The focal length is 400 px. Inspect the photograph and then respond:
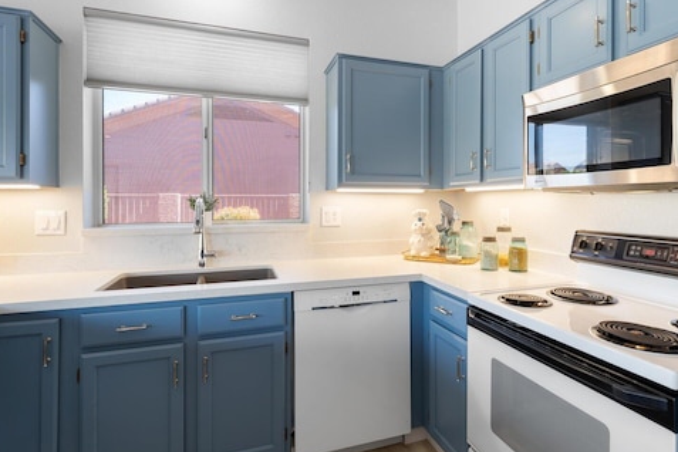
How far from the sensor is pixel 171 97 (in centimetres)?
247

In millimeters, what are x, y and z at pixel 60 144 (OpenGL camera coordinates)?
(-1426, 422, -2206)

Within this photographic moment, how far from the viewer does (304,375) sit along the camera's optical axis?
1938mm

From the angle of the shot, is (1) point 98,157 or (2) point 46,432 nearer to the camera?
(2) point 46,432

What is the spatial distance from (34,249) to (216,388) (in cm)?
122

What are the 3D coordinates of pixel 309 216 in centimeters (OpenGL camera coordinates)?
(-18, 6, -260)

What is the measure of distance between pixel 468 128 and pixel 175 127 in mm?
1721

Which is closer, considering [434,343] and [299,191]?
[434,343]

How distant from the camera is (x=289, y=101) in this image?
2.56 metres

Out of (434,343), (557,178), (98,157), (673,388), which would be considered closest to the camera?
(673,388)

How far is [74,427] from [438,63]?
2865 millimetres

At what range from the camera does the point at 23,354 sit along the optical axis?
1.63 metres

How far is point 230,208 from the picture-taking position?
2.58 meters

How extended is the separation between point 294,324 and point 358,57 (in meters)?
1.51

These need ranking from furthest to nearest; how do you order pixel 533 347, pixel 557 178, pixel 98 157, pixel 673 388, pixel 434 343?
pixel 98 157
pixel 434 343
pixel 557 178
pixel 533 347
pixel 673 388

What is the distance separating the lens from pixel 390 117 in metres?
2.37

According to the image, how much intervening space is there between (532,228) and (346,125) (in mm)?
1193

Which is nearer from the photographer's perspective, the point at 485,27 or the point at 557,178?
the point at 557,178

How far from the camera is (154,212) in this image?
2472mm

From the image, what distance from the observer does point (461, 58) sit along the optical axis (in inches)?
88.9

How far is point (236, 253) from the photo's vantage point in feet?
8.08

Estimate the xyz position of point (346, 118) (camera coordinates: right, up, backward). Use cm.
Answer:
(5, 61, -229)

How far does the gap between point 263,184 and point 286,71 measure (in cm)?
72
